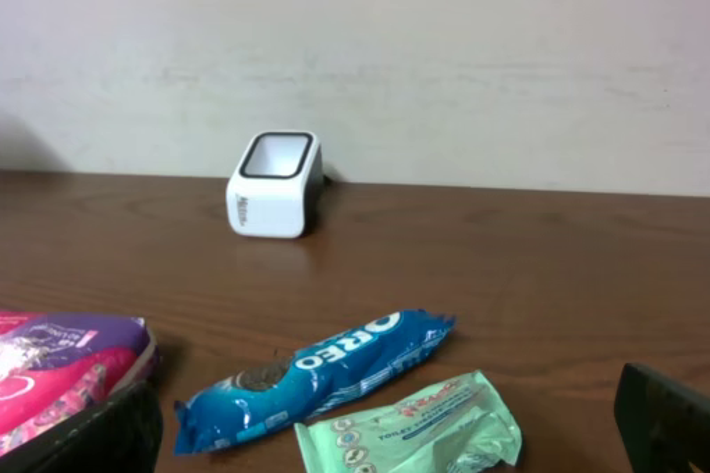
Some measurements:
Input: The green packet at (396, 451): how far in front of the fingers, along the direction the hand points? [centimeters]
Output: 9.8 centimeters.
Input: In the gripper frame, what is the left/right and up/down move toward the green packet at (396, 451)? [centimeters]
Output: Right by 0.9 centimeters, down by 12.3 centimeters.
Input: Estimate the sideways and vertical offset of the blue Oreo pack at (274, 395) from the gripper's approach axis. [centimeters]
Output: Left by 6.3 centimeters, down by 12.3 centimeters.
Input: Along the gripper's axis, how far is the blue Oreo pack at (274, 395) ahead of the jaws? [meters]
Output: 0.139 meters.
